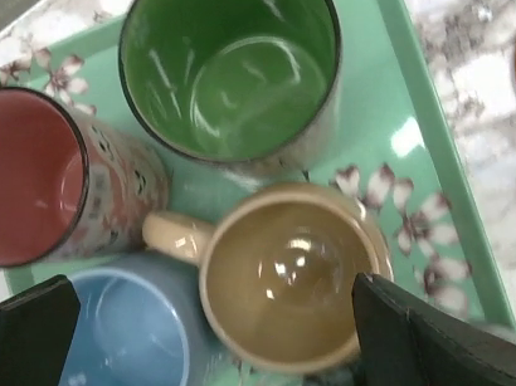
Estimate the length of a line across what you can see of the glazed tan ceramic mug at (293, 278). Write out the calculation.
Physical span ≈ 9.0 cm
Edge pixels: (202, 299), (388, 257)
Apparent span = √((388 - 202)² + (299 - 257)²) = 191 px
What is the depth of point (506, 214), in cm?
30.0
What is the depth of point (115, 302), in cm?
33.0
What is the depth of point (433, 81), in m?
0.31
